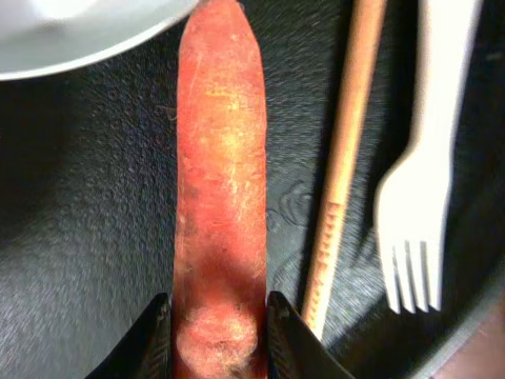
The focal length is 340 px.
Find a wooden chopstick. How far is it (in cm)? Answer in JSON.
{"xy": [323, 273], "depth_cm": 12.6}
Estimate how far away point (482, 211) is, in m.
0.127
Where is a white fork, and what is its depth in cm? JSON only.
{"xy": [415, 187], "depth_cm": 12.1}
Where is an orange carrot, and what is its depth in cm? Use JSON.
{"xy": [220, 230], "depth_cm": 8.3}
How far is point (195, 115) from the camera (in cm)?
8.6
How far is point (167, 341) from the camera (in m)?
0.078
